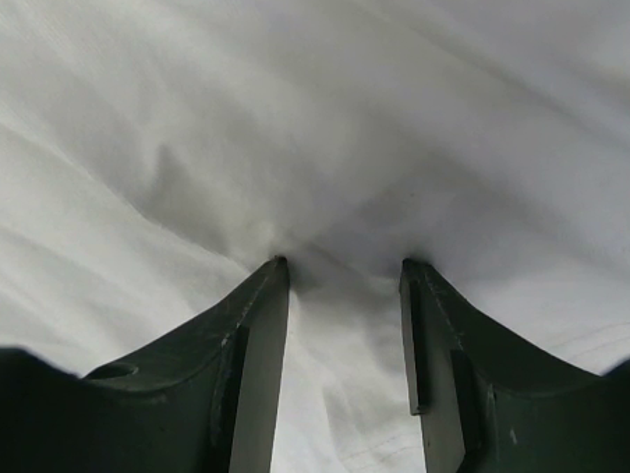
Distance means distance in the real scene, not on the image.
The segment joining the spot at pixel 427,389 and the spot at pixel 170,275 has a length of 8.0cm.
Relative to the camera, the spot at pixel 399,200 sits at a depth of 13.4cm.
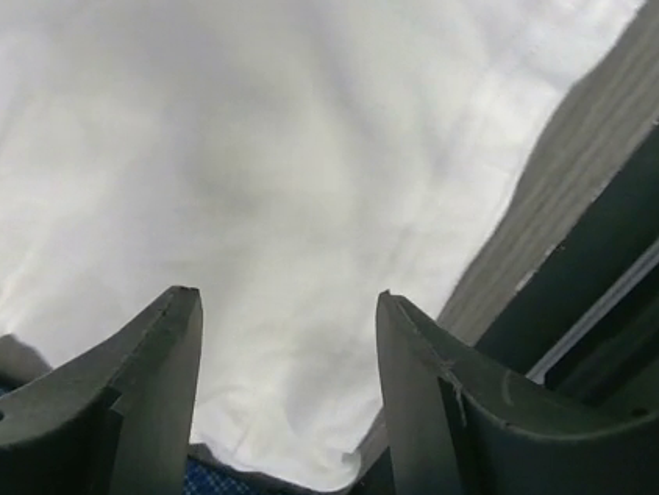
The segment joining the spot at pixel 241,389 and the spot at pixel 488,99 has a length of 16.0cm.
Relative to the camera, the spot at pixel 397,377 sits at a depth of 11.5cm.
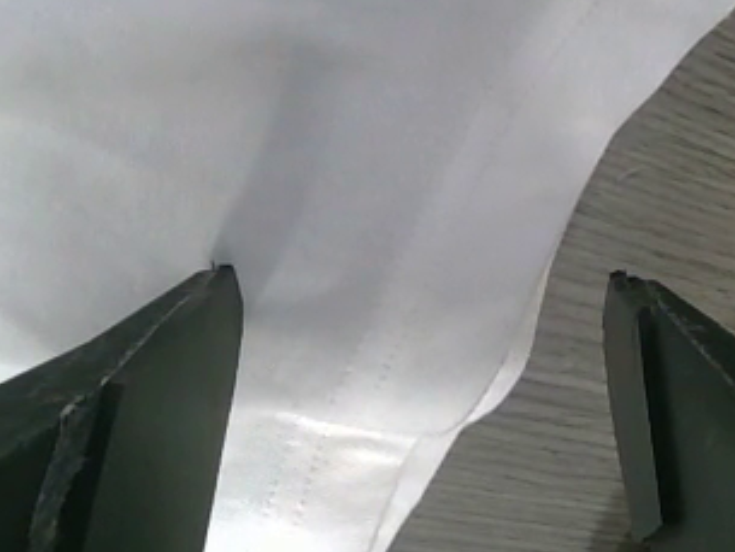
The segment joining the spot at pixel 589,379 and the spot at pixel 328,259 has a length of 6.2cm.
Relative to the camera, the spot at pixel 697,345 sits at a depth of 10.8cm.
